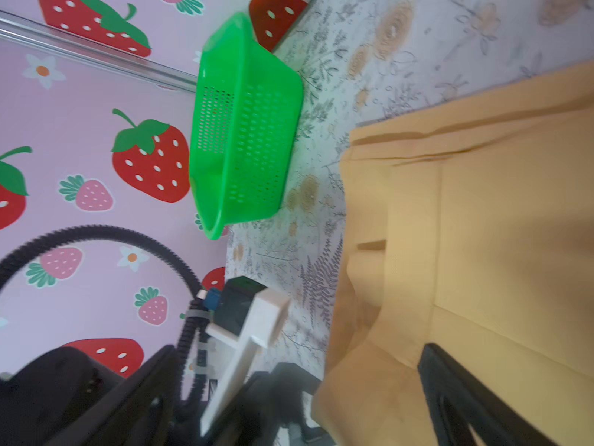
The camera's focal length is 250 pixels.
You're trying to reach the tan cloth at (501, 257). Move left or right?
right

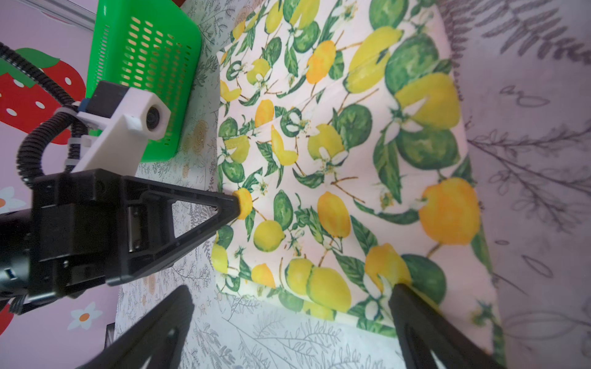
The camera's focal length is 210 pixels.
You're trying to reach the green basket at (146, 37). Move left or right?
left

